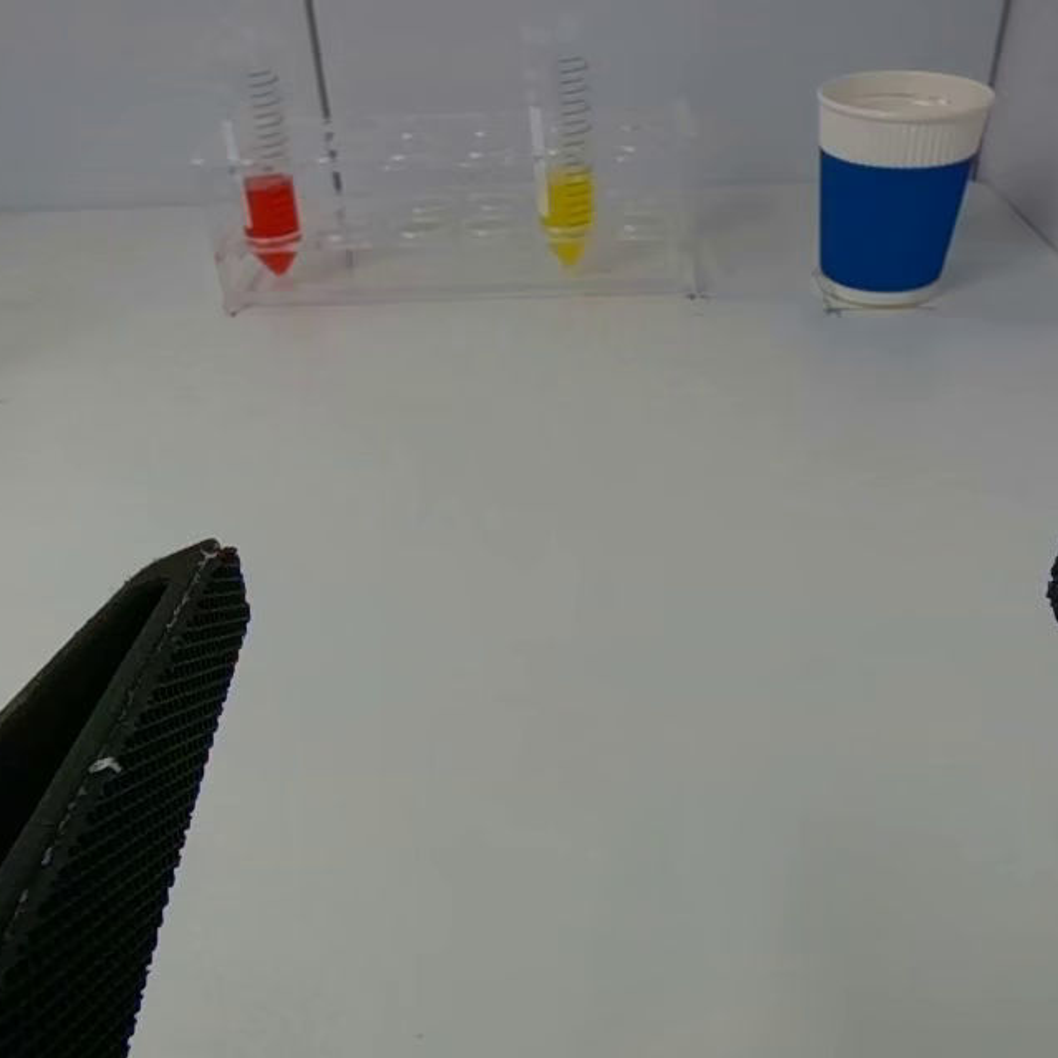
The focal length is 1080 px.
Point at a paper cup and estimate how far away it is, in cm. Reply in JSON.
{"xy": [899, 129], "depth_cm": 45.7}
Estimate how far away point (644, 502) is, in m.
0.392
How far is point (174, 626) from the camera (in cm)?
10.4
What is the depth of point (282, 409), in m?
0.457
